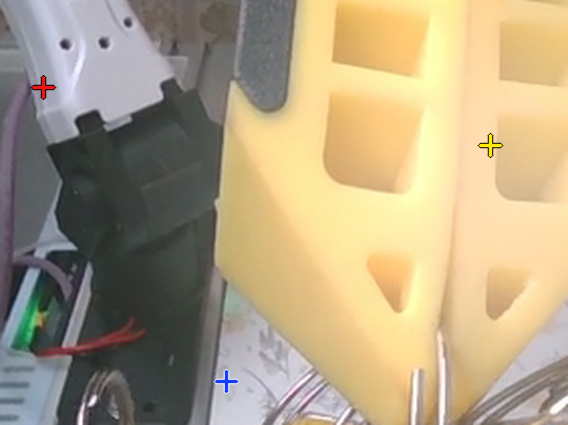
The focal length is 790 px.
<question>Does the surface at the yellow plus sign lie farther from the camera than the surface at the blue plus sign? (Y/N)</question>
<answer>N.</answer>
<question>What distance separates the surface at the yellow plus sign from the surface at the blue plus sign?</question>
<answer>40.9 centimeters.</answer>
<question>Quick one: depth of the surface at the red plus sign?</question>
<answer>40.7 centimeters.</answer>
